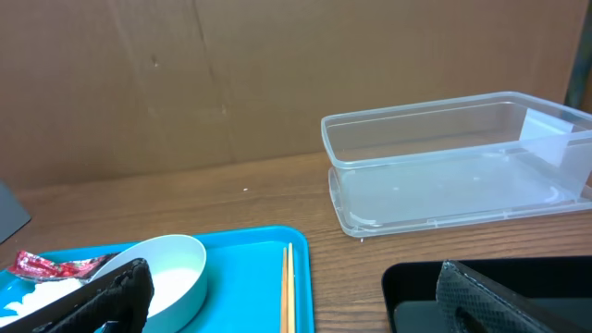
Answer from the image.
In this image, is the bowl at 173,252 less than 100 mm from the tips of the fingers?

No

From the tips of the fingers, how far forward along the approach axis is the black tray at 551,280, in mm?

121

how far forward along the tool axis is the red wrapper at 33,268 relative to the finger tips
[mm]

207

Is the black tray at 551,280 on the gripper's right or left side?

right

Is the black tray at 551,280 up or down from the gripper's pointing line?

down

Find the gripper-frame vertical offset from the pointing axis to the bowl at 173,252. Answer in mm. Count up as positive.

-172

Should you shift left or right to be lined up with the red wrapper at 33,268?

left

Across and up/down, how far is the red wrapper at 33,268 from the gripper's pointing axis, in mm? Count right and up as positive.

[-322, -198]

